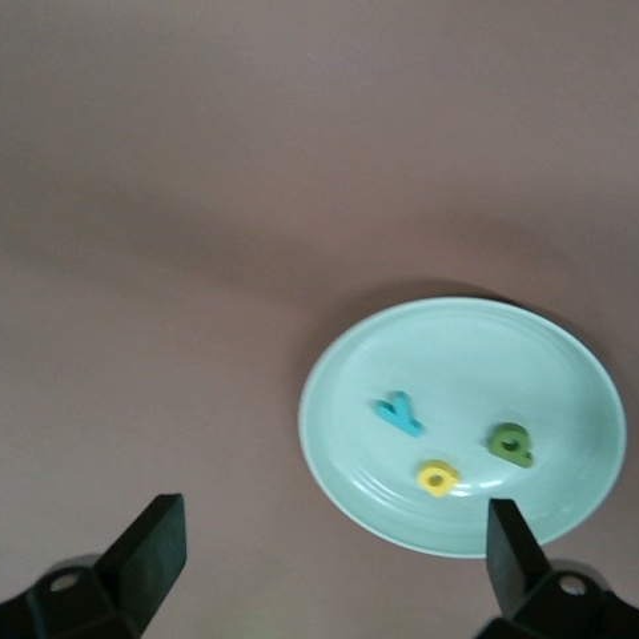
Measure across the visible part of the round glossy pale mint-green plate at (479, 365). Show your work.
True size ~ 19.7 cm
Edge pixels: (300, 427), (625, 427)
Apparent size = 625 - 300 = 325 px
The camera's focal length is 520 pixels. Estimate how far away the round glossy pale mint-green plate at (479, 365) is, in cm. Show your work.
Distance from the camera = focal length * true size / apparent size = 520 * 19.7 / 325 = 31.5 cm
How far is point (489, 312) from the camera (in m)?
0.296
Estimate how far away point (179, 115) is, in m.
0.286
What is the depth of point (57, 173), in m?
0.312
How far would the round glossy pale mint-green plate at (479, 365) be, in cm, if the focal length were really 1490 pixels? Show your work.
Distance from the camera = focal length * true size / apparent size = 1490 * 19.7 / 325 = 90.3 cm
